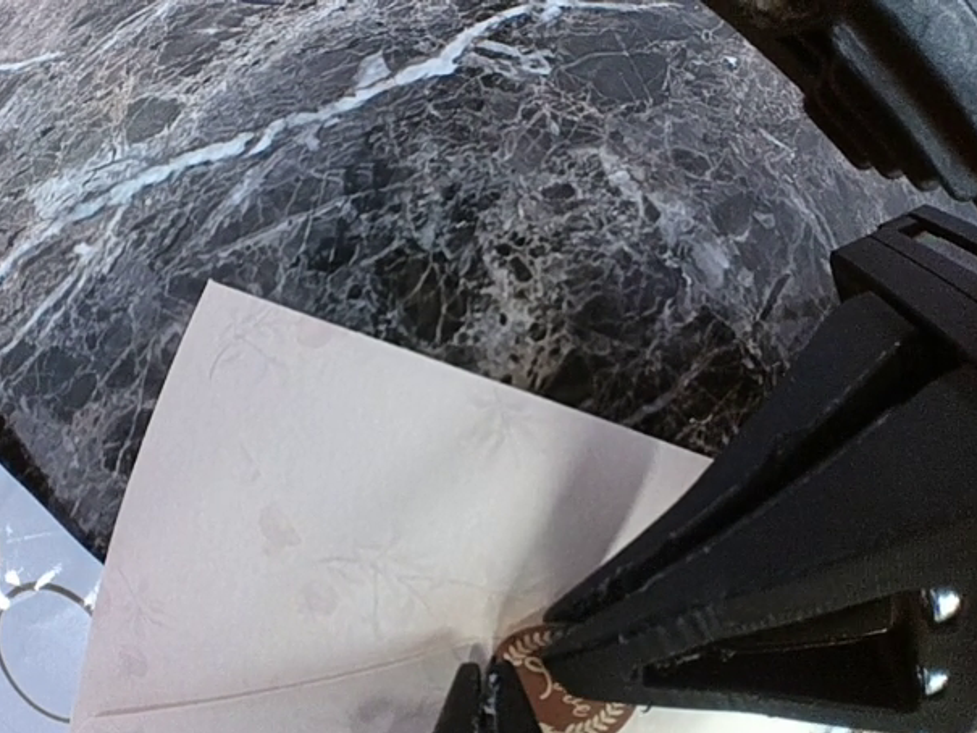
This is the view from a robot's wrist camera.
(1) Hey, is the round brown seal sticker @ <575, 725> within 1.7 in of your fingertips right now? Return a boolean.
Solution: true
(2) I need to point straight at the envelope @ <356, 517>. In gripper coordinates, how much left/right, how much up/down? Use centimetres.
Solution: left by 2.4 cm; up by 2.5 cm
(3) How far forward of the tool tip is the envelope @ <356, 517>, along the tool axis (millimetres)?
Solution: roughly 18 mm
